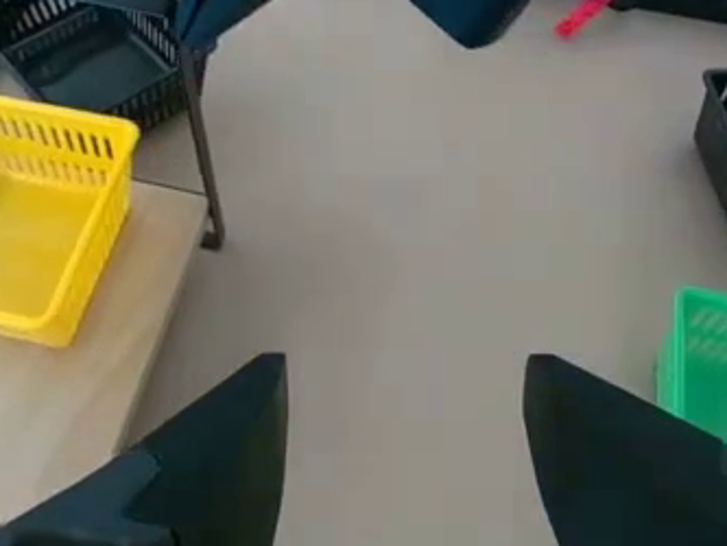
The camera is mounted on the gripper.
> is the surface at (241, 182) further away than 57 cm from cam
Nope
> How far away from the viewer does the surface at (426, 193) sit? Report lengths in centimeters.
45.1 cm
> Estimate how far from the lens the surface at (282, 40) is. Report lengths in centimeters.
50.7 cm
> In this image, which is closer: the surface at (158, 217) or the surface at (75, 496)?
The surface at (75, 496)
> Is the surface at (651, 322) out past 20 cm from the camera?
Yep
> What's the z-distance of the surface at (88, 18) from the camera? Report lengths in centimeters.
50.3 cm
